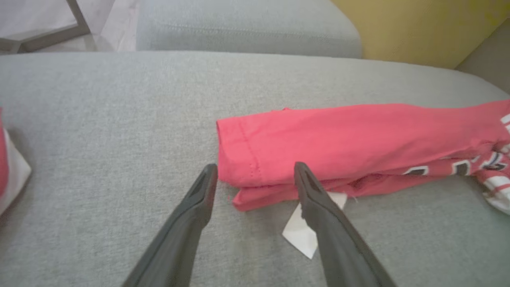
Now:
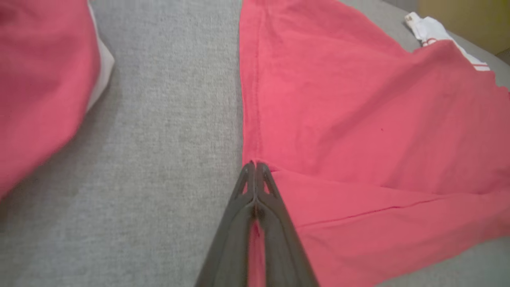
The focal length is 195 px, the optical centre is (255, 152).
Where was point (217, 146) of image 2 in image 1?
[115, 231]
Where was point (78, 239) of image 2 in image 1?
out of view
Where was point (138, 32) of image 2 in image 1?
[60, 139]
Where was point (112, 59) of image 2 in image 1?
[29, 169]
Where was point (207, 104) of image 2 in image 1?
[111, 190]
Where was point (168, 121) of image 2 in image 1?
[70, 214]
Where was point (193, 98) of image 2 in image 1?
[97, 188]
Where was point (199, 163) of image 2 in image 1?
[94, 252]
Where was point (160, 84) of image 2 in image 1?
[70, 181]
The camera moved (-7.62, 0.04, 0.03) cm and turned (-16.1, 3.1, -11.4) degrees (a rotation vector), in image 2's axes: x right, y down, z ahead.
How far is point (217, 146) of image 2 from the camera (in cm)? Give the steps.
Match in image 1: (115, 231)
Lens distortion: small
Without the rotation = (115, 231) rotated by (16.1, -3.1, 11.4) degrees = (99, 145)
Disparity in x = 99 - 217 = -118 px
Pixels from centre = 99 - 255 = -156 px
Depth = (focal length * move right - pixels from centre * move ahead) / disparity = (195 * (-7.62) - (-156) * 0.03) / (-118) = (-1485.9 - (-4.68)) / (-118) = -1481.22 / (-118) = 12.6 cm
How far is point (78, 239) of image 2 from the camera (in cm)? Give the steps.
Match in image 1: out of view, so can't triangulate
Estimated depth: about 9.0 cm
